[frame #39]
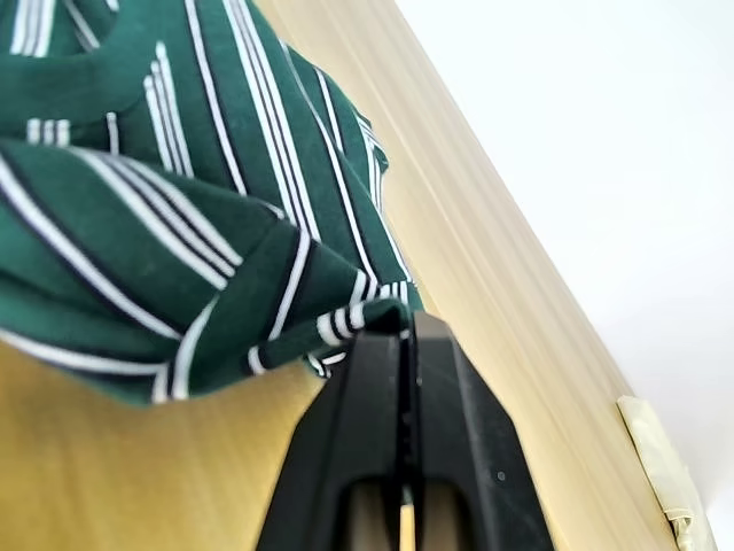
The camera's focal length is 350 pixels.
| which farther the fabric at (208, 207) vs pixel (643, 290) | Pixel (643, 290) |
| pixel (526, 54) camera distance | 58.8 centimeters |
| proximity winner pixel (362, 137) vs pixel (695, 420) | Pixel (362, 137) |
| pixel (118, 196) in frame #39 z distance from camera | 10.0 centimeters |
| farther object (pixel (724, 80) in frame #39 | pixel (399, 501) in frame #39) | Pixel (724, 80) in frame #39 |
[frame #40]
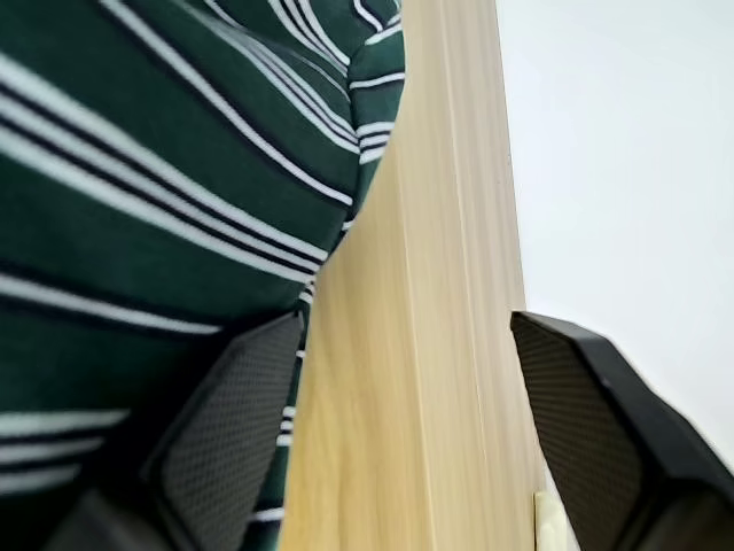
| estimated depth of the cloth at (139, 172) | 7.5 centimeters |
